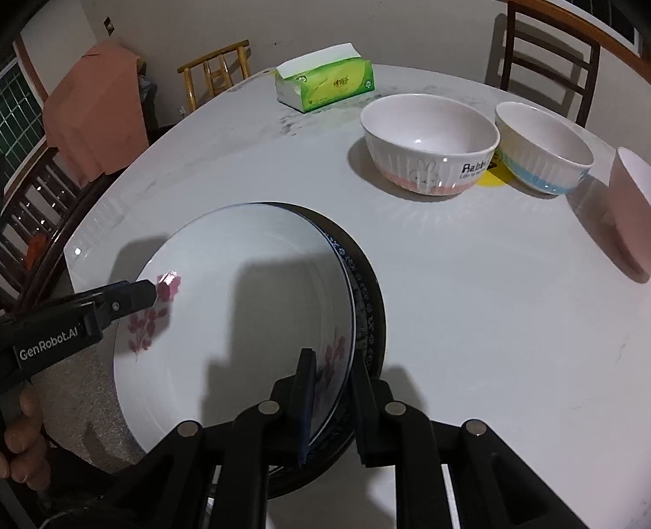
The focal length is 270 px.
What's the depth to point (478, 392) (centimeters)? Close to 12.4cm.
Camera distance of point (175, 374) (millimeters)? Its depth is about 152mm.
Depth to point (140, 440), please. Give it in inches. About 4.1in from the camera.
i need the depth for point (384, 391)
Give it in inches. Looks like 3.3in.
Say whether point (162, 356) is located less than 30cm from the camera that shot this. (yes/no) yes
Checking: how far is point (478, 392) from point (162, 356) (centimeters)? About 21.2cm, straight-line.
